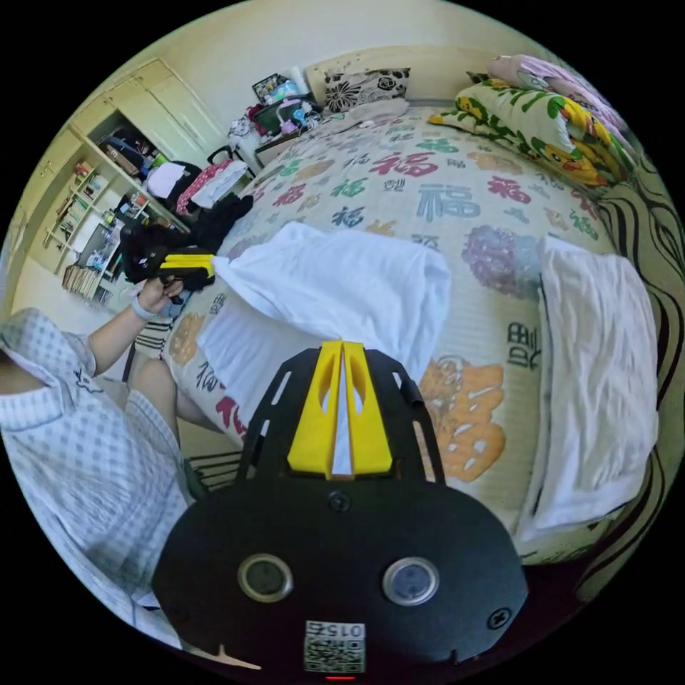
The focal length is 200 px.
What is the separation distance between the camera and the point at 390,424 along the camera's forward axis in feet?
0.231

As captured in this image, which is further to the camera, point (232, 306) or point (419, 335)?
point (232, 306)

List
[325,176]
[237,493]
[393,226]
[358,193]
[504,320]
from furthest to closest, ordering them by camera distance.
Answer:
[325,176] > [358,193] > [393,226] > [504,320] > [237,493]

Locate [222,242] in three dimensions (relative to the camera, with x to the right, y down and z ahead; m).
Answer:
(-0.386, -0.344, 0.530)

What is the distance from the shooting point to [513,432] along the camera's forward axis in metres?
0.165

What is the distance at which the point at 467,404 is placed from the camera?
0.637 ft

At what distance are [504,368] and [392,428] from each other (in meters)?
0.211

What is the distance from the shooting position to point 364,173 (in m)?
0.398

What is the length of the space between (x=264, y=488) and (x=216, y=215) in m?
0.774

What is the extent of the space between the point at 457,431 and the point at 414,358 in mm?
96

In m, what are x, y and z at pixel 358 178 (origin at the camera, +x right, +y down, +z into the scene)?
(0.042, -0.426, 0.397)

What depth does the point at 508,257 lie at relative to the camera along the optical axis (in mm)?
222

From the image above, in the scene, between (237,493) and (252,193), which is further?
(252,193)

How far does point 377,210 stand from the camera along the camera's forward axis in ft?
1.091

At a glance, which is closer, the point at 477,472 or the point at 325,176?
the point at 477,472

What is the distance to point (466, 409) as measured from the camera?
19.3 cm

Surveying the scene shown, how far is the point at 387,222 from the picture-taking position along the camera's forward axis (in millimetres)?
314

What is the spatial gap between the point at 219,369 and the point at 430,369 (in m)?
0.361

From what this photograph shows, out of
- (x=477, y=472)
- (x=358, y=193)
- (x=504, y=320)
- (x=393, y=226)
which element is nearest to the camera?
(x=477, y=472)

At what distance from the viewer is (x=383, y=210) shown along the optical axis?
1.076 feet

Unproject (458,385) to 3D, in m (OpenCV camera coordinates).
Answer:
(0.133, 0.042, 0.204)

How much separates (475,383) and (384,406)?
0.182 metres
